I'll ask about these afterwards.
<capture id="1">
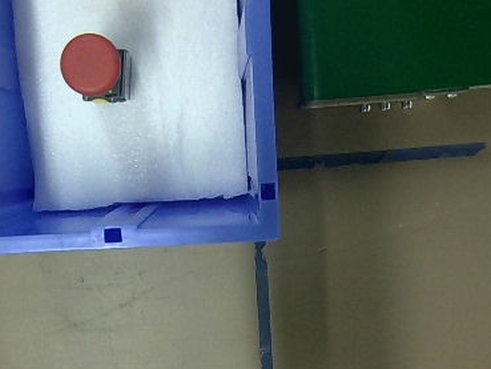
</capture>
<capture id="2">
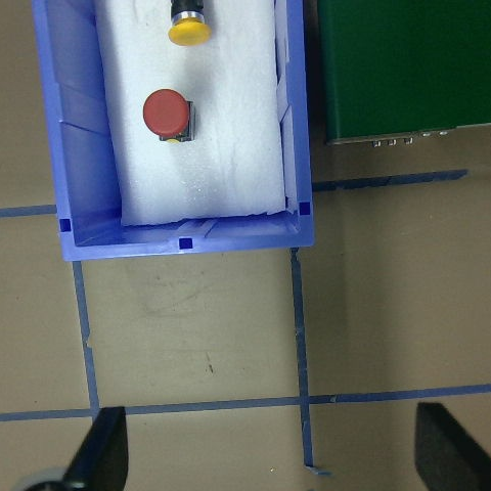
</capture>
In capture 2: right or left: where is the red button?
left

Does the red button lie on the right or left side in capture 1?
left

